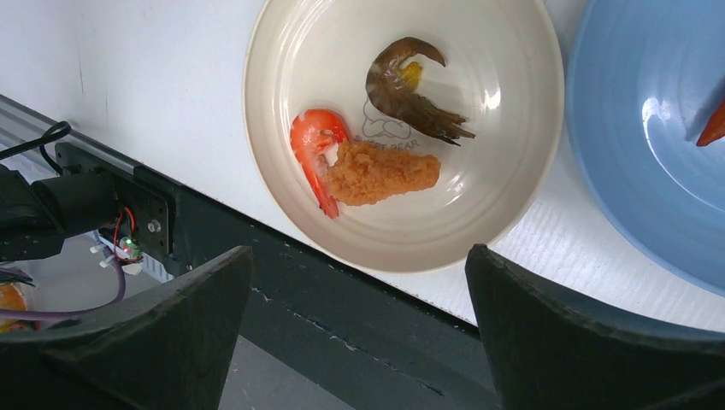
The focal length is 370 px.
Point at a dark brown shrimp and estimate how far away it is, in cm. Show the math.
Location: (391, 83)
Edge pixels: (392, 43), (429, 136)
Apparent size = sqrt((429 - 392)^2 + (136 - 43)^2) = 100 px
Real size ≈ 5.9 cm
Depth = focal length * real size / apparent size = 370 * 5.9 / 100 = 21.8 cm
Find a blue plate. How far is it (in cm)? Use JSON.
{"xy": [645, 79], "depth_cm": 17.0}
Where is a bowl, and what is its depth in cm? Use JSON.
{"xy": [321, 38], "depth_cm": 23.8}
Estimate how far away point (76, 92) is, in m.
0.393
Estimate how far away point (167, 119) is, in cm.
33.8
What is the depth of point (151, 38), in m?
0.317
